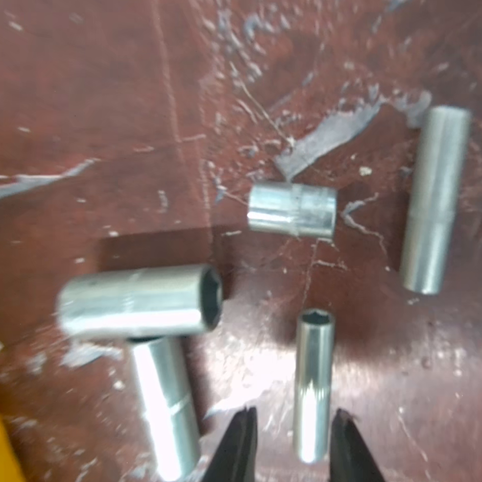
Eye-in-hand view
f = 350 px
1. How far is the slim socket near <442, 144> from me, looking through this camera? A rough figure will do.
9 cm
